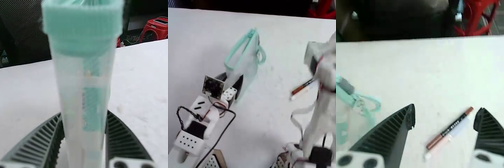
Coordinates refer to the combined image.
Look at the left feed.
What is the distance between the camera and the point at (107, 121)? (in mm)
117 millimetres
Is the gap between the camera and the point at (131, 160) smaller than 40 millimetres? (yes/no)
no
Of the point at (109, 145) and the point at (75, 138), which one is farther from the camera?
the point at (75, 138)
